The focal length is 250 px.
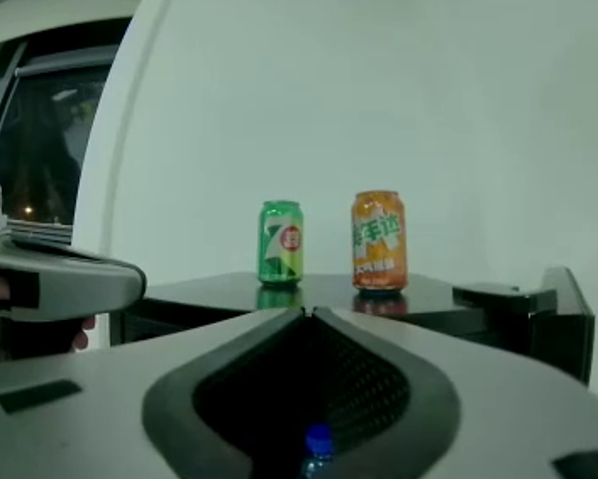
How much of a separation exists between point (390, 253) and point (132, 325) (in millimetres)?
260

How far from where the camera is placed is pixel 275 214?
33.5 cm

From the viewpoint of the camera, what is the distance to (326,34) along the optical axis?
63.5cm

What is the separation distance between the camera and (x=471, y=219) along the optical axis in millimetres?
571

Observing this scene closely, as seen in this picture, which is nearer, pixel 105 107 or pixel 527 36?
pixel 527 36

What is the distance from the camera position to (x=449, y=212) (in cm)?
64.9

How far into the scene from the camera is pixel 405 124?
0.647m

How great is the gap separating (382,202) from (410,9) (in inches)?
38.72

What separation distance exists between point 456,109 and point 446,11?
14.40 inches

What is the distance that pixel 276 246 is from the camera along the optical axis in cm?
33.2

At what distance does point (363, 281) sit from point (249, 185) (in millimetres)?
418

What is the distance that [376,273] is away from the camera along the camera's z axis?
26.3 centimetres

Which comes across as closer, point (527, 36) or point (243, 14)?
point (527, 36)

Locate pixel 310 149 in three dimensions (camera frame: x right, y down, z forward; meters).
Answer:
(0.029, -0.227, 0.618)

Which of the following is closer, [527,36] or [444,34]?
[527,36]

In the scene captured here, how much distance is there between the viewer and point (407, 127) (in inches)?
25.48

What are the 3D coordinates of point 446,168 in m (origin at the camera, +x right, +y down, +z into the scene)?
(0.422, -0.190, 0.639)

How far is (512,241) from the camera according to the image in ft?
1.558

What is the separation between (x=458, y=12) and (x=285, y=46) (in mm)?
557

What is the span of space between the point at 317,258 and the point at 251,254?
15.4 centimetres

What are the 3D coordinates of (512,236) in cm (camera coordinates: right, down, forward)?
(47.7, 1.3, 47.3)
